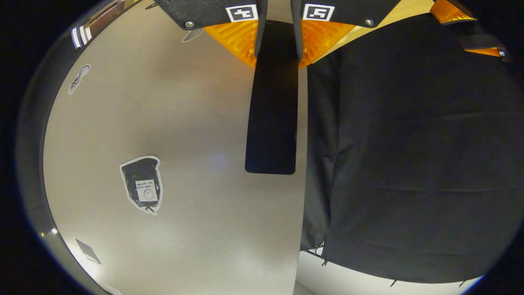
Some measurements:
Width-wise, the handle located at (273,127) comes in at 34 millimeters.
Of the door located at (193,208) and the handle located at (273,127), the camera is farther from the door.
